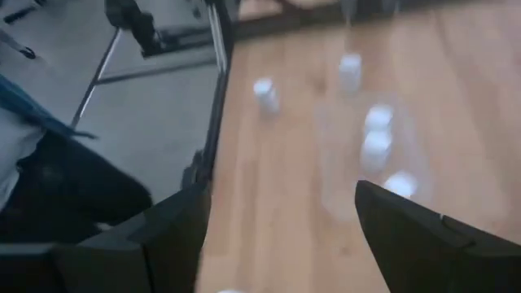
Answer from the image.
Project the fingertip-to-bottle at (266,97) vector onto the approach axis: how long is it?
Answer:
Projected onto the approach axis, the distance from the fingertips to the bottle at (266,97) comes to 42.8 centimetres.
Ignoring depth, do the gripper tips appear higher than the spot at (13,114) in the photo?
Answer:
No.
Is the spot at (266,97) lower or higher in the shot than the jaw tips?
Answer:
In the shot, the spot at (266,97) appears higher than the jaw tips.
